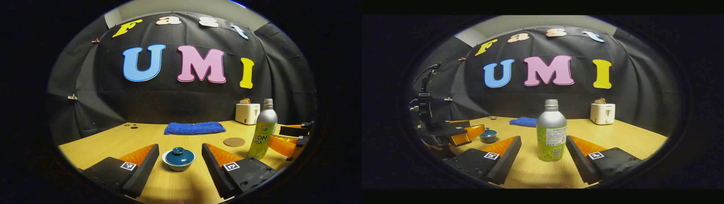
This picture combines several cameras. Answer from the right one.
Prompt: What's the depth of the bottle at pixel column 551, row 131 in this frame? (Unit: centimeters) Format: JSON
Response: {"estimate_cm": 16.4}

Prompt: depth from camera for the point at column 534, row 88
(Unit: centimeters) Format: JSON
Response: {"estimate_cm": 65.2}

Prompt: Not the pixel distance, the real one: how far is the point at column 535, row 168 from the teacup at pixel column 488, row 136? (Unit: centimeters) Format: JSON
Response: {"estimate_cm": 20.5}

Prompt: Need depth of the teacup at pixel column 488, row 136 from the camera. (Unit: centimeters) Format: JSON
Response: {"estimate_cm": 25.8}

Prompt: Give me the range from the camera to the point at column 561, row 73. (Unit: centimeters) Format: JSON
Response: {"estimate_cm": 61.4}

